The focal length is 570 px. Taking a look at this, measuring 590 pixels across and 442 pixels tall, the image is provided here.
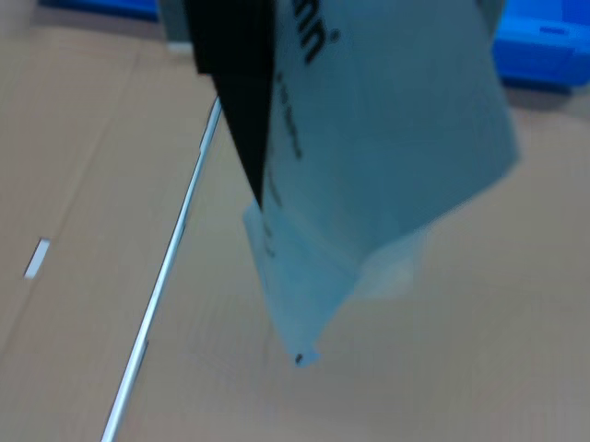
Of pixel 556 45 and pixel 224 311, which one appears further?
pixel 556 45

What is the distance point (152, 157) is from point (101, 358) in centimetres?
15.1

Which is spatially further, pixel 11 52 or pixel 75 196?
pixel 11 52

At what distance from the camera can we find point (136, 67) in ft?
1.53

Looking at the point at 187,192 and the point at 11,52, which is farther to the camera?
the point at 11,52

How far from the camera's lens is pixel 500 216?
1.331 feet

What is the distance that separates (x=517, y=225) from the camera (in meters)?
0.40

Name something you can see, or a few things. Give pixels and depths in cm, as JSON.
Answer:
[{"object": "cardboard", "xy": [82, 185], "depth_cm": 40.6}]

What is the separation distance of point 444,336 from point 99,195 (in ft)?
0.83

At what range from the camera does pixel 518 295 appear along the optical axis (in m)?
0.38

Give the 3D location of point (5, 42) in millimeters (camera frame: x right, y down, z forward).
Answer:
(-241, -147, 475)

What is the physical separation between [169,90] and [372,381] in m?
0.27

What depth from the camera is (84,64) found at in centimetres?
46.5

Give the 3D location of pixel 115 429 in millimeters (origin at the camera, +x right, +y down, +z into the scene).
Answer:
(-102, 118, 322)

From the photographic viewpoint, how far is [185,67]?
0.47 metres

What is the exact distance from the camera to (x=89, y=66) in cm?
46.4

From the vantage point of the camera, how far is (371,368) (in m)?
0.35

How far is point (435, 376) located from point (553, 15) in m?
0.34
